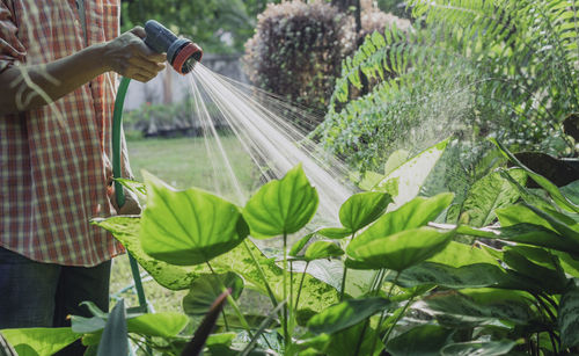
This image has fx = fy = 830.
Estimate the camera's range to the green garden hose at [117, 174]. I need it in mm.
2439 mm.
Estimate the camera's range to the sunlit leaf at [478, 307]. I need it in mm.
1540 mm.
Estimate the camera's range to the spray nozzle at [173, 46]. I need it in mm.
2093 mm.
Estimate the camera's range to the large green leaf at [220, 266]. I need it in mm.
1616 mm.
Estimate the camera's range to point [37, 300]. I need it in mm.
2554 mm.
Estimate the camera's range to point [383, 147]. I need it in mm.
2443 mm.
